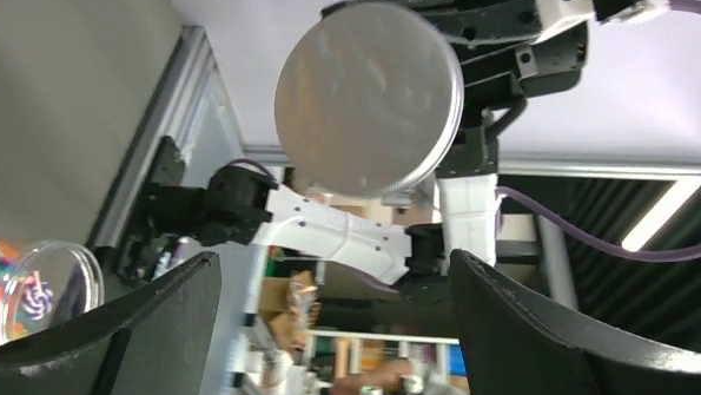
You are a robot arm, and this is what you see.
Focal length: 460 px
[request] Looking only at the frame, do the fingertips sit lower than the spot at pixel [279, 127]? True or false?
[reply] true
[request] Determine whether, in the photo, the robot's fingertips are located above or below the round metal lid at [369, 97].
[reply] below
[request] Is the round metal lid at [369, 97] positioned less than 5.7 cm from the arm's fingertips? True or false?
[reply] false
